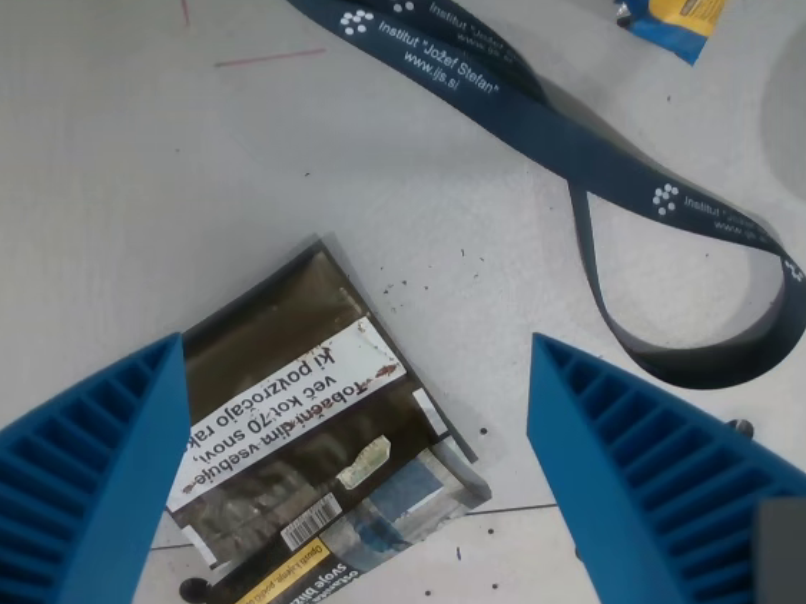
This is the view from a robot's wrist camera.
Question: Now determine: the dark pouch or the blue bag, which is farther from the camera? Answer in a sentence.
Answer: The dark pouch, it's more distant.

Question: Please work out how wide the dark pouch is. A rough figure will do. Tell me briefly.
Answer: Approximately 143 millimeters.

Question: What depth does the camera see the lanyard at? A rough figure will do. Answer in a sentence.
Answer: The lanyard sits about 350 millimeters away.

